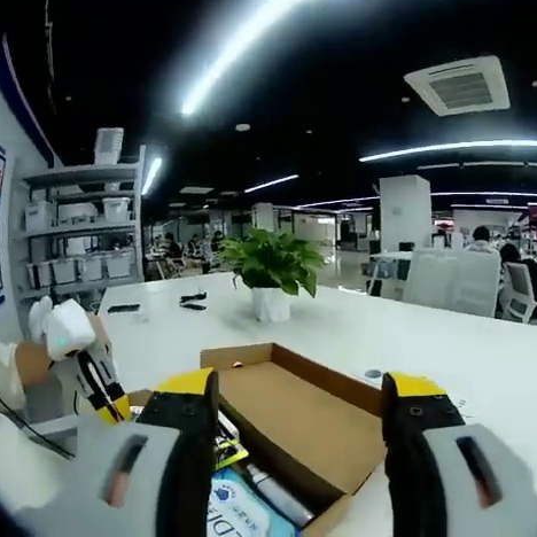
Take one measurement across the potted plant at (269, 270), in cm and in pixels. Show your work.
Physical size ≈ 25.0 cm
Endpoints: (247, 284), (311, 247)
Size in the image = √((311 - 247)² + (284 - 247)²) = 74 px
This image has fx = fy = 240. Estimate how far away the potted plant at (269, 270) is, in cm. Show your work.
Distance = focal length · physical size / size in the image = 240 · 25.0 / 74 = 81.1 cm
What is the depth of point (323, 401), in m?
0.319
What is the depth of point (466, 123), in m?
2.097
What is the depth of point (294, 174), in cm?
516.3
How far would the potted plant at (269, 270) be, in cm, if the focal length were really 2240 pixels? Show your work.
Distance = focal length · physical size / size in the image = 2240 · 25.0 / 74 = 756.8 cm
